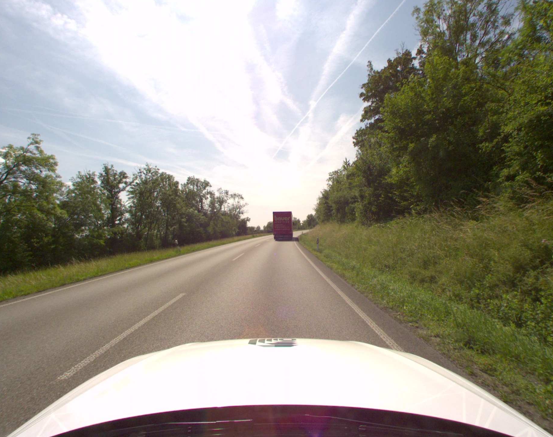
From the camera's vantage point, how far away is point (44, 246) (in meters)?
26.8

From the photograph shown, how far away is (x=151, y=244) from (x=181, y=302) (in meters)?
51.7

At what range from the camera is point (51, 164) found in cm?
2410

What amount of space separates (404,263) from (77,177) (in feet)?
170

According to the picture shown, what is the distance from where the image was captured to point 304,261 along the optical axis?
1412 cm

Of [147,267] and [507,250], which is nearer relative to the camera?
[507,250]

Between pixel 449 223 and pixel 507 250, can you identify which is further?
pixel 449 223

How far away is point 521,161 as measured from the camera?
27.1 feet

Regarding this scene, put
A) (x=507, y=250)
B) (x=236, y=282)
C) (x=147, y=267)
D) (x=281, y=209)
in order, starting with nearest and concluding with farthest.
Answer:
(x=507, y=250)
(x=236, y=282)
(x=147, y=267)
(x=281, y=209)

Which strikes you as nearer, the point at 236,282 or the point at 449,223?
the point at 236,282

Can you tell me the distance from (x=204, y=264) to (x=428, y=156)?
33.3 ft

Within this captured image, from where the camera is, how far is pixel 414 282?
26.5 ft

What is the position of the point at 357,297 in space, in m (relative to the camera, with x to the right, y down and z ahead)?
(1.79, 1.75, 6.50)

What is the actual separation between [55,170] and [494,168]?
30715mm

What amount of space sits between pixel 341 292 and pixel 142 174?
52.3 meters

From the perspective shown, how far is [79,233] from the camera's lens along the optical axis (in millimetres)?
35497

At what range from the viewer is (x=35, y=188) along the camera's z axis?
22.6m

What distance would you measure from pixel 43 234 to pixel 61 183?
632 cm

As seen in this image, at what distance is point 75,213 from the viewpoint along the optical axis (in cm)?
3267

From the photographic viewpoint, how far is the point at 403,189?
16.3m

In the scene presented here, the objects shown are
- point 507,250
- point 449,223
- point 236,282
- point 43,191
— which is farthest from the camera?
point 43,191

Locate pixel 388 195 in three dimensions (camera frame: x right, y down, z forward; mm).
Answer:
(6632, -1311, 17699)

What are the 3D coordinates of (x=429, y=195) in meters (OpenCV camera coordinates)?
(6.13, -0.89, 11.98)
